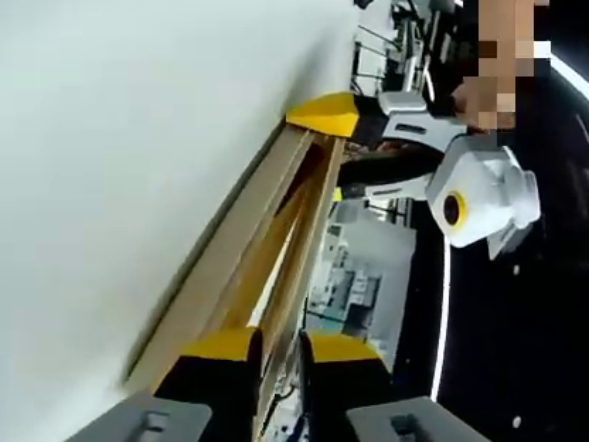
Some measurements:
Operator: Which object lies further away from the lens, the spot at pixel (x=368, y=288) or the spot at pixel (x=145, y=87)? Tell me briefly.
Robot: The spot at pixel (x=368, y=288) is more distant.
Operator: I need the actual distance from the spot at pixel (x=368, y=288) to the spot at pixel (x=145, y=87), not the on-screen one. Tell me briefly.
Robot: Straight line: 563 cm.
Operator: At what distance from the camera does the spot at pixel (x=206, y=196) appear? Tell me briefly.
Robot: Maybe 13 cm.
